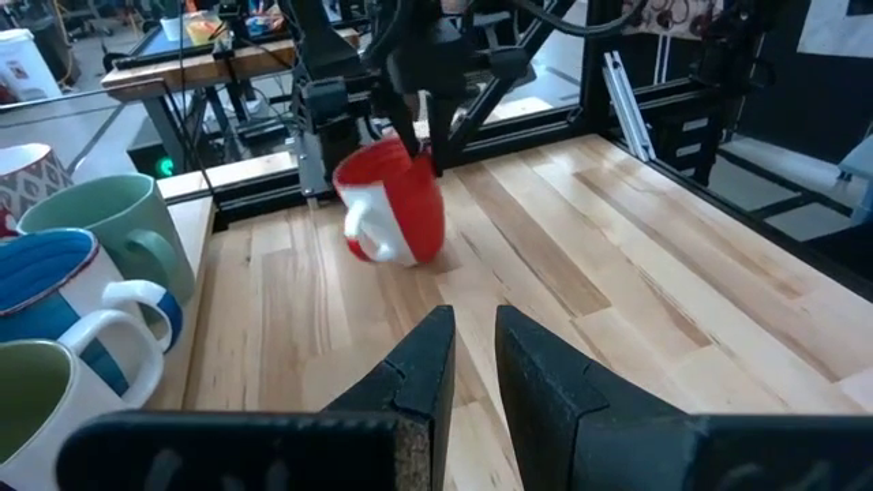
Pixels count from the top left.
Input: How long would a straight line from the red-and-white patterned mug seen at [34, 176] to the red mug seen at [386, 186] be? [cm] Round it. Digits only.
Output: 30
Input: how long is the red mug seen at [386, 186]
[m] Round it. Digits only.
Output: 0.12
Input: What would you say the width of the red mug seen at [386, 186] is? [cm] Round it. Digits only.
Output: 9
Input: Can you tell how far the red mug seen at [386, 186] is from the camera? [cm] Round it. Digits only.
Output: 37
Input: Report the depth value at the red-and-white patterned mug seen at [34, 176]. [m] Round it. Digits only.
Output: 0.37
